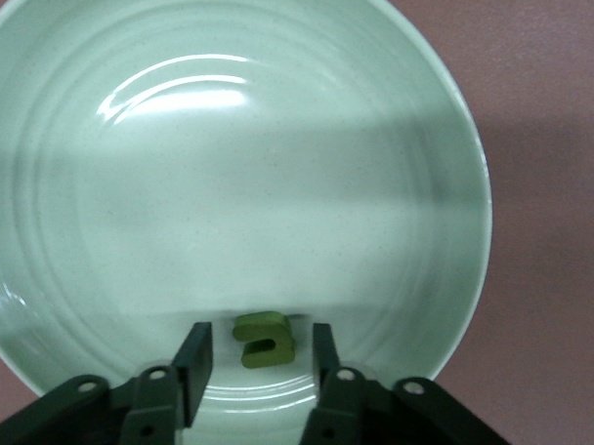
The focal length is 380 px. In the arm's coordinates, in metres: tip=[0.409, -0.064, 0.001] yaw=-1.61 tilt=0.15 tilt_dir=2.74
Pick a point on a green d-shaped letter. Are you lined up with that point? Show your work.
Green d-shaped letter: pixel (265, 332)
Where the gripper would land: (260, 357)
Gap right in the picture ≈ 0.002 m
Gap up in the picture ≈ 0.013 m
Picture right, in the arm's axes = (cos(yaw), sin(yaw)) = (cos(-1.61), sin(-1.61)) = (-0.039, -0.999)
Picture up, in the arm's axes = (-sin(yaw), cos(yaw)) = (0.999, -0.039)
Move = gap right × picture right + gap up × picture up = 0.002 × (-0.039, -0.999) + 0.013 × (0.999, -0.039) = (0.013, -0.003) m
New position = tip + move = (0.409, -0.064) + (0.013, -0.003) = (0.422, -0.067) m
Length of the move = √(0.013² + (-0.003)²) = 0.013 m
Lined up (within 0.02 m)? 0.013 < 0.02, so yes
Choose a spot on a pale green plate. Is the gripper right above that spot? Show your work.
Pale green plate: pixel (217, 149)
Where the gripper would land: (260, 357)
Gap right in the picture ≈ -0.015 m
Gap up in the picture ≈ 0.089 m
Picture right, in the arm's axes = (cos(yaw), sin(yaw)) = (cos(-1.61), sin(-1.61)) = (-0.039, -0.999)
Picture up, in the arm's axes = (-sin(yaw), cos(yaw)) = (0.999, -0.039)
Move = gap right × picture right + gap up × picture up = -0.015 × (-0.039, -0.999) + 0.089 × (0.999, -0.039) = (0.089, 0.012) m
New position = tip + move = (0.409, -0.064) + (0.089, 0.012) = (0.498, -0.052) m
Length of the move = √(0.089² + 0.012²) = 0.090 m
Lined up (within 0.02 m)? 0.090 ≥ 0.02, so no
